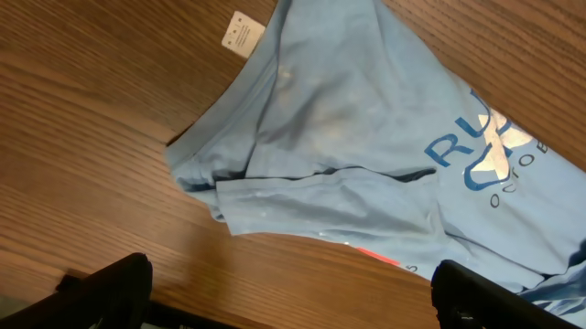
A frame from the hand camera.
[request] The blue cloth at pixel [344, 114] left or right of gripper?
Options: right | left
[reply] right
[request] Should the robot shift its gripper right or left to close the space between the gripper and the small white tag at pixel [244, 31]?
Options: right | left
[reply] left
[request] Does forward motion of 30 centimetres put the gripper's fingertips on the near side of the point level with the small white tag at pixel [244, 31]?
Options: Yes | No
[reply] No
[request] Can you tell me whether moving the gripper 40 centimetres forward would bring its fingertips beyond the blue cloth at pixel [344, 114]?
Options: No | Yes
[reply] Yes
